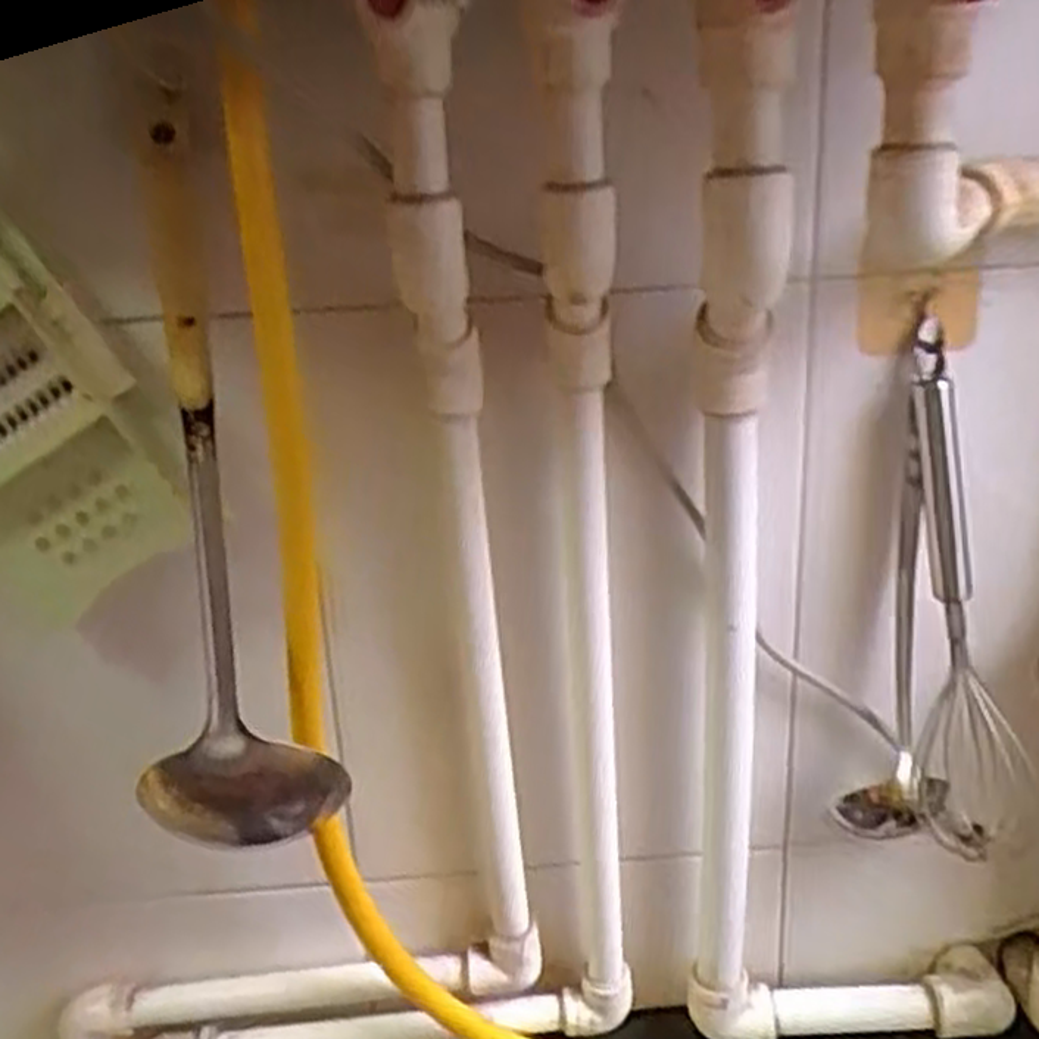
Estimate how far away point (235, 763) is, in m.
0.426
